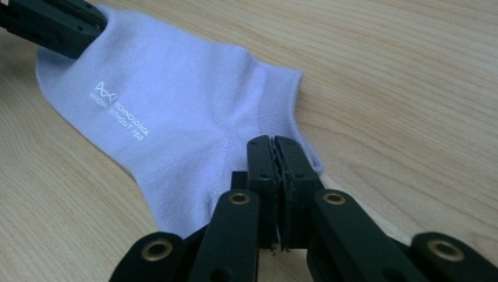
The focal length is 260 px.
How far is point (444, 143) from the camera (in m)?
0.12
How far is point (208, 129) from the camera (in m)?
0.11
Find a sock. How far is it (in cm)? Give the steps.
Pixel: (167, 95)
Endpoints: (119, 162), (246, 51)
Span in the image = √((246 − 119)² + (162 − 51)²) = 169 px
True span ≈ 7.8 cm
Depth = focal length × true span ÷ span in the image = 260 × 7.8 ÷ 169 = 12.0 cm
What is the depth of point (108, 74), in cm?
13.7
